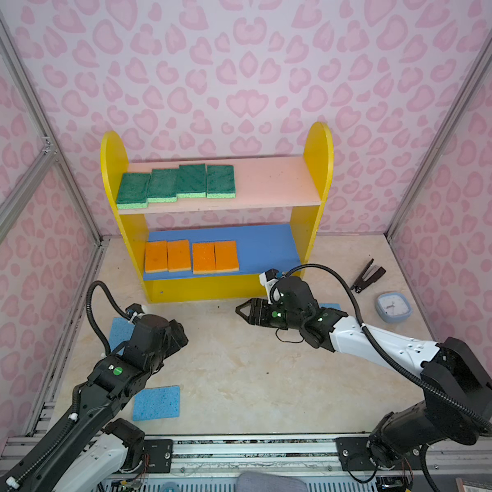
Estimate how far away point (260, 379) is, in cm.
87.3
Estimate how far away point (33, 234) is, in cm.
89.4
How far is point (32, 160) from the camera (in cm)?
87.9
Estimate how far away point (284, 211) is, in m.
1.184
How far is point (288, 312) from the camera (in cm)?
70.8
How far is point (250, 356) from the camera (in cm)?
91.4
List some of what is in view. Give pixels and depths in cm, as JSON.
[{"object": "left aluminium frame beam", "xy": [31, 179], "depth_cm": 82.6}, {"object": "black clip tool", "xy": [361, 283], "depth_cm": 105.0}]
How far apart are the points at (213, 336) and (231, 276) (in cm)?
20.4
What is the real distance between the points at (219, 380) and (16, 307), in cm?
59.0
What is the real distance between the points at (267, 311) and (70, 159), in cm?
80.8
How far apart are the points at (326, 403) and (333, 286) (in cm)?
40.5
